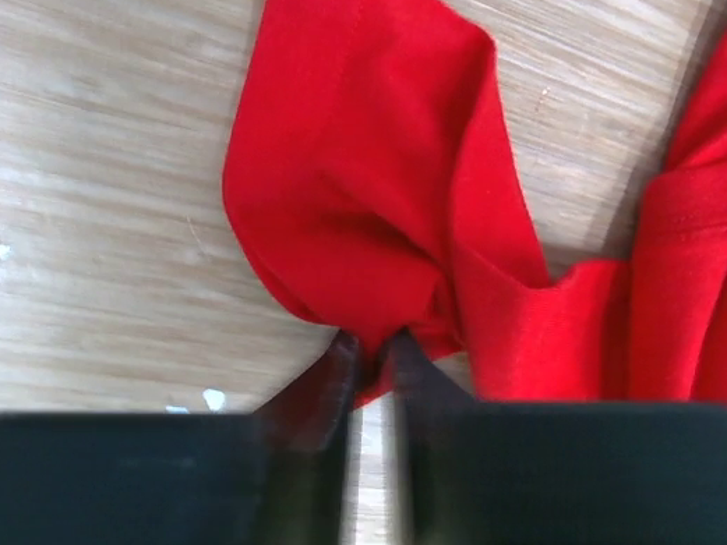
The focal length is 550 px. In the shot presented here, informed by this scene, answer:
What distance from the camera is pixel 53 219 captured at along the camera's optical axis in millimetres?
129

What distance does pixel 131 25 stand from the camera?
122 millimetres

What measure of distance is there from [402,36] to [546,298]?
7.5 centimetres

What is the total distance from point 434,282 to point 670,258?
2.69 inches

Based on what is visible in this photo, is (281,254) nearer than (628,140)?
Yes

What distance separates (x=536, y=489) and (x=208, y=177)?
120 millimetres

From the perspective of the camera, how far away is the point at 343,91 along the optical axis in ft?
0.43

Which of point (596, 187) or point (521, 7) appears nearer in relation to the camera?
point (521, 7)

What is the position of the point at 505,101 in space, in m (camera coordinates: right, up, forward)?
(0.039, 0.047, 0.148)

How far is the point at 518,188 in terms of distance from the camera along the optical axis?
14.7 centimetres

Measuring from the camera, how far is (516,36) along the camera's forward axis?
144 mm

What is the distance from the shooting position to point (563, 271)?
16.7 centimetres

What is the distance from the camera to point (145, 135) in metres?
0.13

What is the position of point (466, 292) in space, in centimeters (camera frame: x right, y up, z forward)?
(2.7, -0.5, 14.3)

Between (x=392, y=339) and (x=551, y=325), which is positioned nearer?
(x=392, y=339)

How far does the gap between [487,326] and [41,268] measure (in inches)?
4.33

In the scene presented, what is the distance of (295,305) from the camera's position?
0.475 ft

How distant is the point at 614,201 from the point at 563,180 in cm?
2.0

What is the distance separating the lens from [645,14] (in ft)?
0.49

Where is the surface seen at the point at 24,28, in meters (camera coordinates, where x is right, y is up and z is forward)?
(-0.072, 0.052, 0.118)
